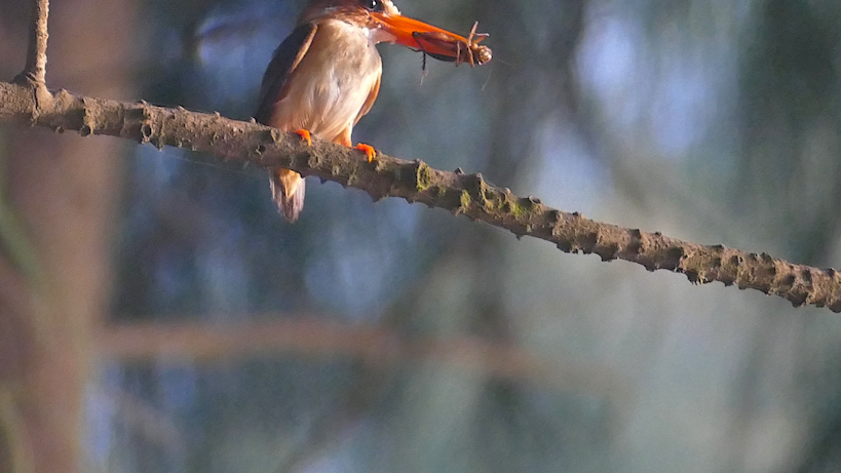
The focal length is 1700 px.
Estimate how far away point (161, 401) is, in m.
1.031
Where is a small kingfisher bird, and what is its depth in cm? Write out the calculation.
Position in the image: (343, 72)
Edges: (271, 170), (403, 15)
Span in pixels = √((403 - 271)² + (170 - 15)²) = 204 px
Physical span ≈ 8.5 cm
Distance from the camera = focal length × physical span / span in pixels = 1700 × 8.5 / 204 = 70.8 cm
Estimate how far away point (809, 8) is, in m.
0.888
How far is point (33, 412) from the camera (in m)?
0.862
